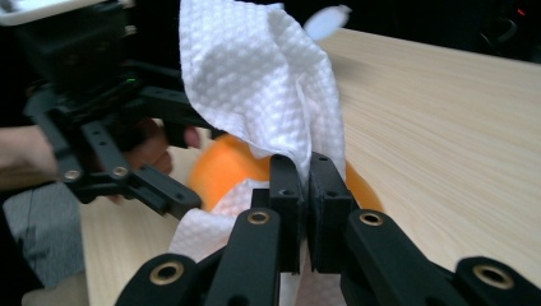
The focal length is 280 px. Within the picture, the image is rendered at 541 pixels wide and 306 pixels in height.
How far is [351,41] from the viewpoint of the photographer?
1.872ft

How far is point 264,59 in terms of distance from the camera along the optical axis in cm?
9.6

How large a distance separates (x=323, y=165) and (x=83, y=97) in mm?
158

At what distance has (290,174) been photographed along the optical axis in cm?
8.5

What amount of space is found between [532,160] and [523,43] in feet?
5.247

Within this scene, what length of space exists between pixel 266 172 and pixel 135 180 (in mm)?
77

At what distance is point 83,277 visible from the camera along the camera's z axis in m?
0.326

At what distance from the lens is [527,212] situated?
0.721ft

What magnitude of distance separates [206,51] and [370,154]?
245 millimetres

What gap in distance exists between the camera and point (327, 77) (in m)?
0.112

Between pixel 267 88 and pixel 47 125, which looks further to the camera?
pixel 47 125

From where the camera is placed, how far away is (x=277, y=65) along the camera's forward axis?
0.097m

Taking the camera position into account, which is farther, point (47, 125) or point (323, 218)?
point (47, 125)

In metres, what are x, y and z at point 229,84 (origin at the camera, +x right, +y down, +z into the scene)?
(-0.015, -0.024, 0.098)

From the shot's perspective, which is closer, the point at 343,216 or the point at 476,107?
the point at 343,216

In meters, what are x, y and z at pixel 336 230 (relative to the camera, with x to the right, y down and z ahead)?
(0.018, 0.021, 0.074)

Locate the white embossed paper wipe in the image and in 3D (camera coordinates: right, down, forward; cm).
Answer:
(255, 82), at (-0.5, -2.5, 9.9)

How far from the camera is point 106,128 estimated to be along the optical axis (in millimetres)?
169
